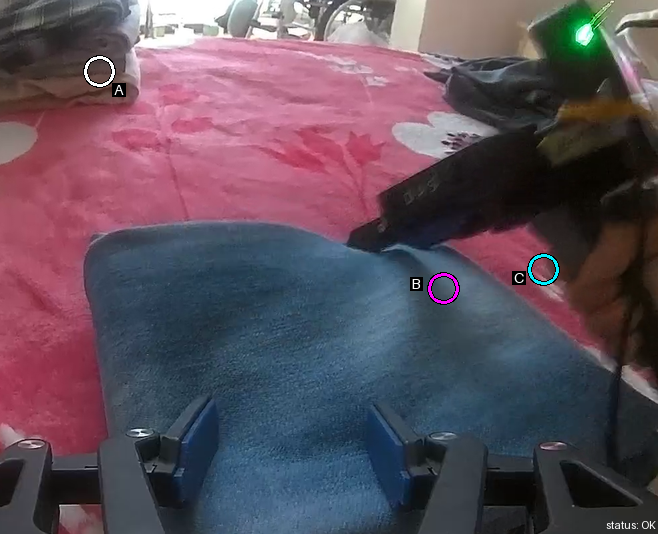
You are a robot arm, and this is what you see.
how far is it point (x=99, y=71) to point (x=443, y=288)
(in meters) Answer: 0.46 meters
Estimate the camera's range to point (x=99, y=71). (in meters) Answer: 0.49 meters
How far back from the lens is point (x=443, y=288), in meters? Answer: 0.23 meters
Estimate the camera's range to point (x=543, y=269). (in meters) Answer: 0.35 meters
